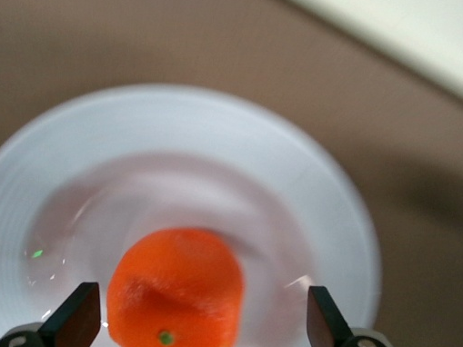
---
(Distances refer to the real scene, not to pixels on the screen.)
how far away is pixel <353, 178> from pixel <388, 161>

Straight line: 0.8in.

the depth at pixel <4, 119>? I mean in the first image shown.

I'd say 7.4in.

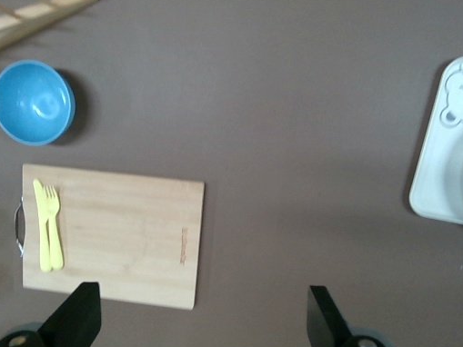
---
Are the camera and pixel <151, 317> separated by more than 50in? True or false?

False

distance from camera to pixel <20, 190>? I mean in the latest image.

Around 25.4in.

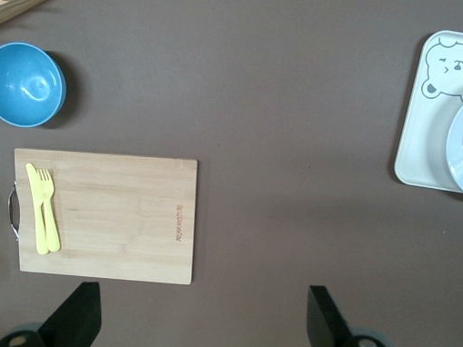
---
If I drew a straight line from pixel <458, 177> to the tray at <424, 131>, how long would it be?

About 4.1in.

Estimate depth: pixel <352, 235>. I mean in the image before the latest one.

Somewhere near 24.6in.

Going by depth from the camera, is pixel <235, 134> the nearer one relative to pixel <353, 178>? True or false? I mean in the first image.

True

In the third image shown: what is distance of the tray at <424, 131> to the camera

Maybe 24.6in.

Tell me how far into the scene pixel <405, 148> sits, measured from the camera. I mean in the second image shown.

It's about 23.6in away.

